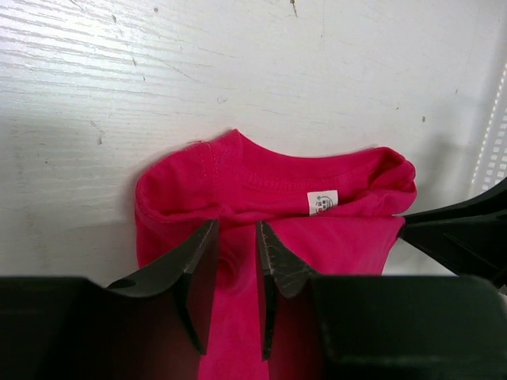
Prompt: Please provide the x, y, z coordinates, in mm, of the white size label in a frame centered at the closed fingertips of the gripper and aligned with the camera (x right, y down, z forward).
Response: (61, -10, 86)

